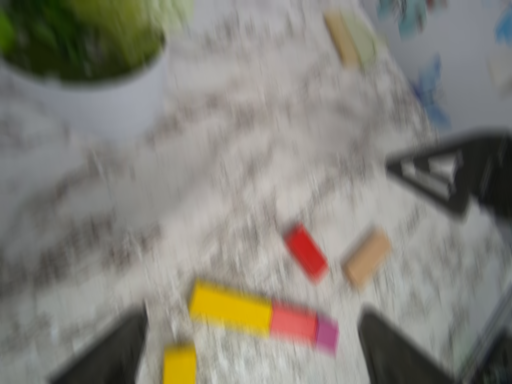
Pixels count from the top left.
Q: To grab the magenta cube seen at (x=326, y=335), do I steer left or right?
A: Right.
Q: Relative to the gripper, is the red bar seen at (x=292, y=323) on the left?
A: No.
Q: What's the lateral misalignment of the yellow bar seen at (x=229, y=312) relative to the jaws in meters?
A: Left by 0.019 metres.
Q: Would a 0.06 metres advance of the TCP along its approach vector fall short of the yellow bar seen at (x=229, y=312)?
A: Yes.
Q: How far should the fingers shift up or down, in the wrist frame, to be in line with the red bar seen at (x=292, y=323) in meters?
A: Down by 0.151 metres.
